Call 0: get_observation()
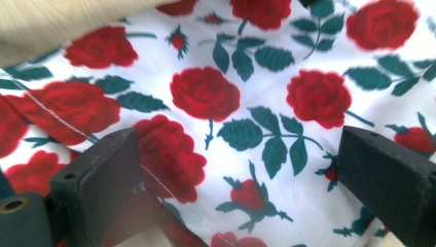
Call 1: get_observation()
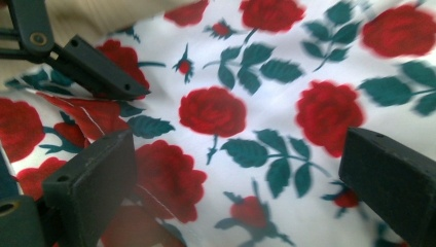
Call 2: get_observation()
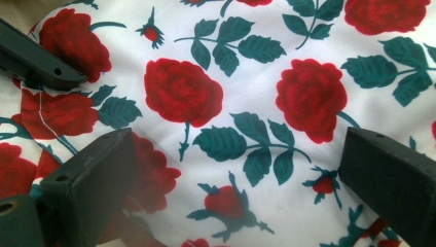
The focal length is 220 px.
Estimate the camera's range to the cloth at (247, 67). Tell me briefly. The depth is 4.1 inches.
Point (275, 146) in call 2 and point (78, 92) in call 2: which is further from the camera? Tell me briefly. Probably point (78, 92) in call 2.
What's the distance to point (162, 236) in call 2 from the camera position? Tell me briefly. Looks like 3.5 inches.
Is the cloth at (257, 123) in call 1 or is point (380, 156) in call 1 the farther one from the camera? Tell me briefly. The cloth at (257, 123) in call 1, it's more distant.
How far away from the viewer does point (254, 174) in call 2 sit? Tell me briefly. The camera is 3.5 inches from point (254, 174) in call 2.
